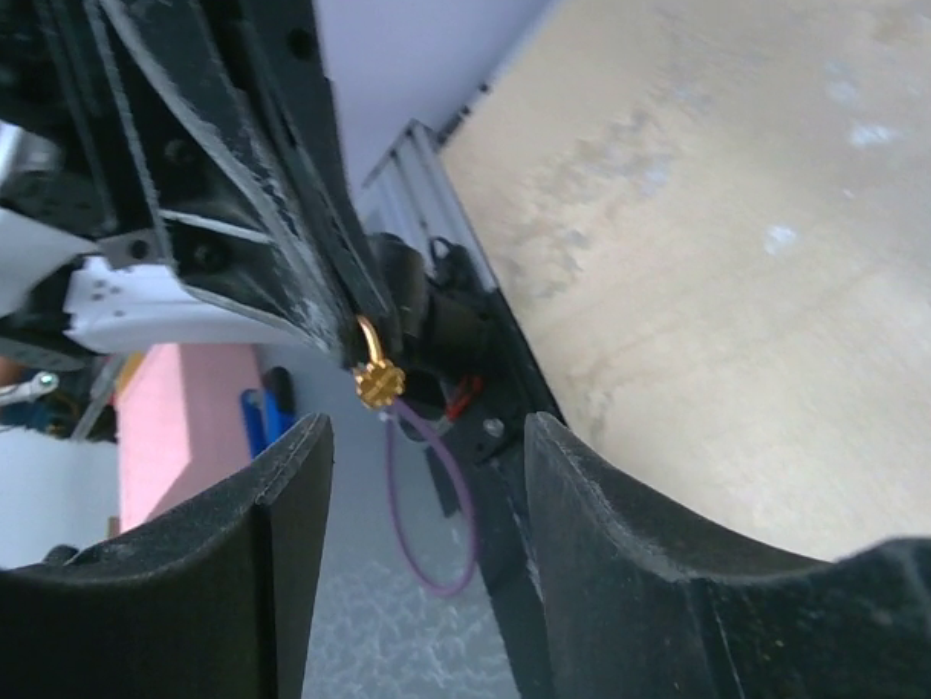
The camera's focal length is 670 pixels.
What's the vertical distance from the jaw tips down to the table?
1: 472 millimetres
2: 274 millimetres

2

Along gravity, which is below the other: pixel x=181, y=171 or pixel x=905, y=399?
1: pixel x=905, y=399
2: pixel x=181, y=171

1

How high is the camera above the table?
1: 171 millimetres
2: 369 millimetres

2

